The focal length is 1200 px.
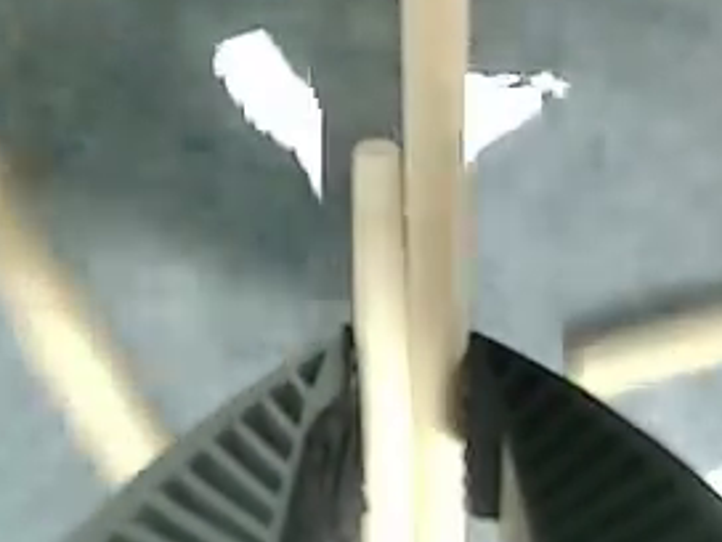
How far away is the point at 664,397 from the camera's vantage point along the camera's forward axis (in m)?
0.149

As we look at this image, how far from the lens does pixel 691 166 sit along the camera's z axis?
0.423 ft

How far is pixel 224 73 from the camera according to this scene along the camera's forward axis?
0.374 ft

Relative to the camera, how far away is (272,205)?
0.406 feet

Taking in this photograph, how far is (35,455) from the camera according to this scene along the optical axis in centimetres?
13.9

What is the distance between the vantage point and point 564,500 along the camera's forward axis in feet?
0.336

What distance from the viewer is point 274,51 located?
0.113m

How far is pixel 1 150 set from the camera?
0.116 m

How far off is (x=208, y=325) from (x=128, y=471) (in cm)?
2.2

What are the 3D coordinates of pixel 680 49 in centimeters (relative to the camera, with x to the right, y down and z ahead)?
(3.3, -2.3, 12.0)

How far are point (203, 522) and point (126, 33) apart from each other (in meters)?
0.044

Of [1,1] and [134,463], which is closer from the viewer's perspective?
[1,1]

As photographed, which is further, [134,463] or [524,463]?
[134,463]

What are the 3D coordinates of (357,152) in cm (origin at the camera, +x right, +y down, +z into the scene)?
(0.0, -1.2, 12.2)

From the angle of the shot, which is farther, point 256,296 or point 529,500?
point 256,296

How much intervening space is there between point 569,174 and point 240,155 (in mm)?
35
